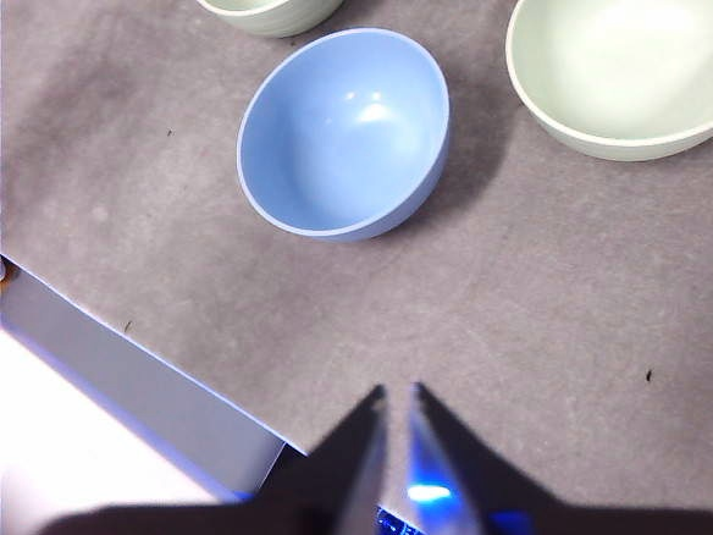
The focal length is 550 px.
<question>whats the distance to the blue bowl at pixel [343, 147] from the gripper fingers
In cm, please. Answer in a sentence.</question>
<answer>The gap between the jaw tips and the blue bowl is about 28.8cm.</answer>
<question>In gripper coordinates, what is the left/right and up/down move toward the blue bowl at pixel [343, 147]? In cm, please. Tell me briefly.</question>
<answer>You'd move 3.9cm left and 2.7cm up.</answer>
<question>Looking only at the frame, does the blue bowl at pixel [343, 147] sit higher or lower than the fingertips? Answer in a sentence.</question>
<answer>The blue bowl at pixel [343, 147] is higher in the frame.</answer>
